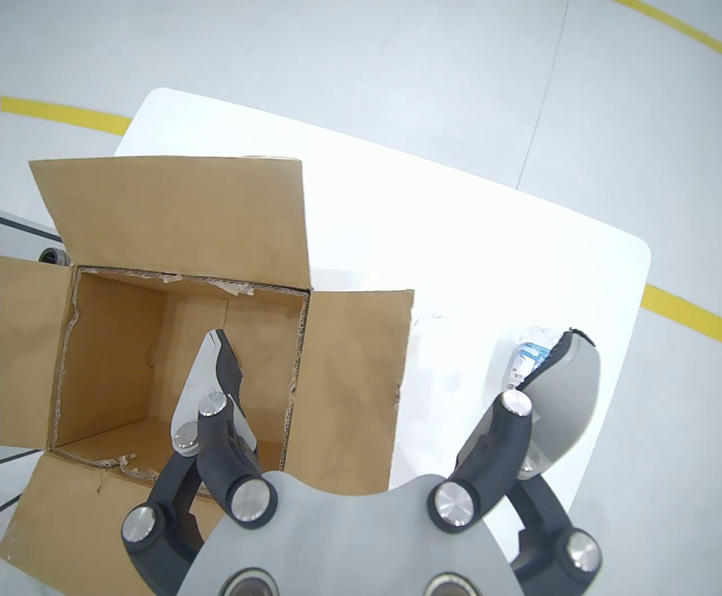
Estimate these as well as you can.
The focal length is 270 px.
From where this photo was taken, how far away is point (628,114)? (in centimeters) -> 108.9cm
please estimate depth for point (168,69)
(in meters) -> 1.273m
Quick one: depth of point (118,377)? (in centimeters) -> 38.1cm
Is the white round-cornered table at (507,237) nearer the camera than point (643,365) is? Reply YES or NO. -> YES
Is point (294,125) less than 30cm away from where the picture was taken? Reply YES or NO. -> NO
